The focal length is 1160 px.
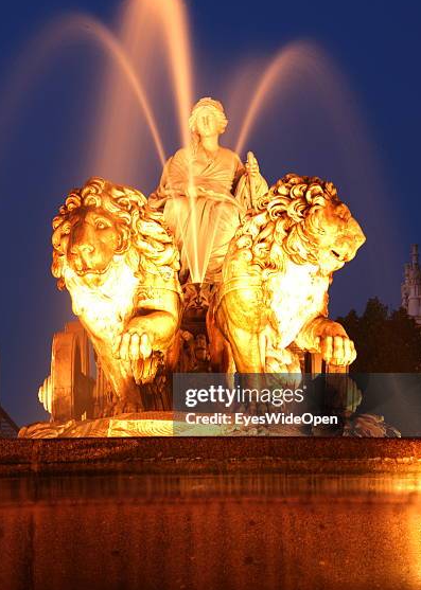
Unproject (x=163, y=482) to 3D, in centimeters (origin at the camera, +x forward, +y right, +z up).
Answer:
(563, -23, -91)

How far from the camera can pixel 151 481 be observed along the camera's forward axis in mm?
5631

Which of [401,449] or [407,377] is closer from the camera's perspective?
[401,449]

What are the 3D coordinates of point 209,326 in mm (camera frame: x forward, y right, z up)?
(9382, -9, -258)

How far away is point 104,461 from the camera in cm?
561

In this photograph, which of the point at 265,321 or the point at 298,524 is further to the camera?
the point at 265,321

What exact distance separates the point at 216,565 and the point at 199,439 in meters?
0.62

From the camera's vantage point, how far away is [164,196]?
10524mm

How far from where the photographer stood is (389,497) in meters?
5.62

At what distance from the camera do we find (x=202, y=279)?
33.3 ft

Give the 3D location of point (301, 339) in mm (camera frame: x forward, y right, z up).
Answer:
(8532, 672, -328)

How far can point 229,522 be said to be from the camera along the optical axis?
18.4 feet

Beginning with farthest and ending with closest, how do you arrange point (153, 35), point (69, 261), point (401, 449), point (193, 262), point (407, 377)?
point (407, 377) > point (153, 35) > point (193, 262) > point (69, 261) > point (401, 449)

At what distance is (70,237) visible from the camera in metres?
8.40

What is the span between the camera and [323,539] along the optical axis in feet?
18.4

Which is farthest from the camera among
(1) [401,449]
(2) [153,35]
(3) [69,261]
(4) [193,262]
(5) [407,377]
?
(5) [407,377]

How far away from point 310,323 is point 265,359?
428mm

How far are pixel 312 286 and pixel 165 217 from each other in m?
2.34

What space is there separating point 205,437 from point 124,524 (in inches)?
23.1

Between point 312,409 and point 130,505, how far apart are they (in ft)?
9.72

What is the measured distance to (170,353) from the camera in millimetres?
8764

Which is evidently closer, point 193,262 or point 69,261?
point 69,261

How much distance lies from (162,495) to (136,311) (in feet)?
10.3
